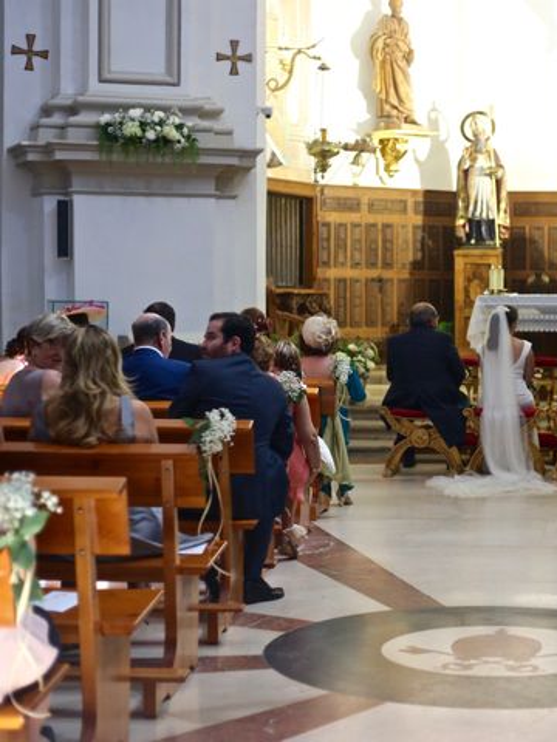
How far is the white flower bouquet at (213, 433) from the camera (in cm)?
610.5
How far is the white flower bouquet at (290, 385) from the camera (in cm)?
841.4
